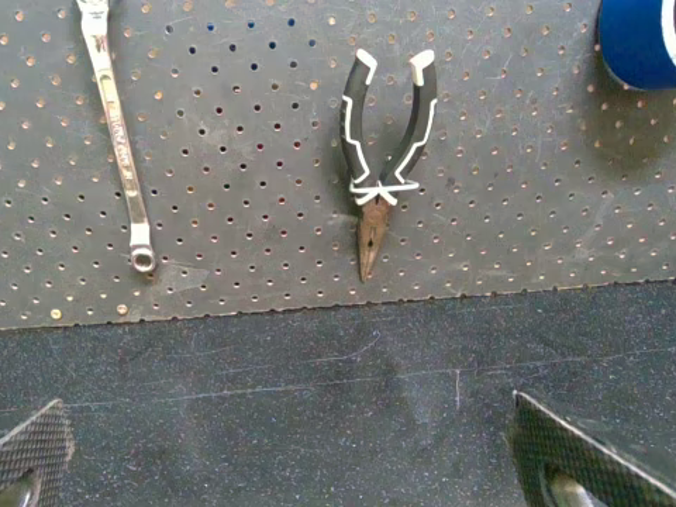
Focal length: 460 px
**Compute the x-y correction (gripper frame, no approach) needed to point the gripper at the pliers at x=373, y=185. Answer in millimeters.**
53 millimeters right / 29 millimeters down

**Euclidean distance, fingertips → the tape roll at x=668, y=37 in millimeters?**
Around 322 millimeters

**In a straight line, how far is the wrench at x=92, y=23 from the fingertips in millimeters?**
Around 266 millimeters

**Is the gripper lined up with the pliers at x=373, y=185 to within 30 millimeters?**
Nope

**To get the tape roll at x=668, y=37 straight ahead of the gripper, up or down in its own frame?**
Up

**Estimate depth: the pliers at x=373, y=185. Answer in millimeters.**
Around 332 millimeters

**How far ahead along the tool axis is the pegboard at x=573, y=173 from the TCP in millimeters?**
Around 273 millimeters

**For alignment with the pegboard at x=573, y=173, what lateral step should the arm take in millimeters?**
203 millimeters right

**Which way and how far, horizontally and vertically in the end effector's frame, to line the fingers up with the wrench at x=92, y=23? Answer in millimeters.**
124 millimeters left / 77 millimeters up

